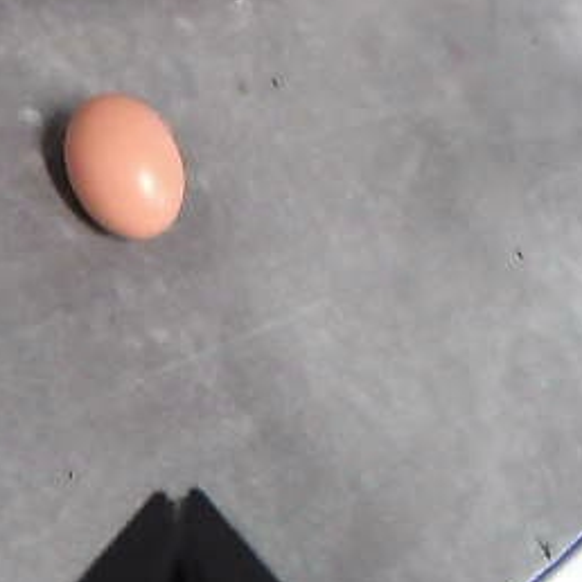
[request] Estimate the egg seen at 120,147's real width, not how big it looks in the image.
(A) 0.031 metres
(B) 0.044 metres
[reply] B
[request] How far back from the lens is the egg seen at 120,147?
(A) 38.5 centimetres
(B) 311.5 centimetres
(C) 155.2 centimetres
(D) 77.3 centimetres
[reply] A
